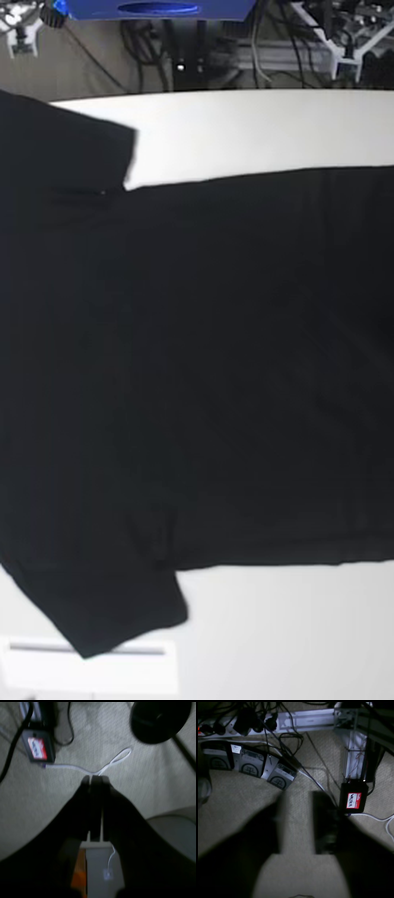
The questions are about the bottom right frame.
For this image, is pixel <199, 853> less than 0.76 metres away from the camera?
No
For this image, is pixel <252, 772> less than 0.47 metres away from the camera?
No
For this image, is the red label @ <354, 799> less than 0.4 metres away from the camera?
No
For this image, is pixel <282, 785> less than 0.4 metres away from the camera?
No
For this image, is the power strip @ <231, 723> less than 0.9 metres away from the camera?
Yes
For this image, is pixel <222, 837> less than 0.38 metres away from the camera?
No
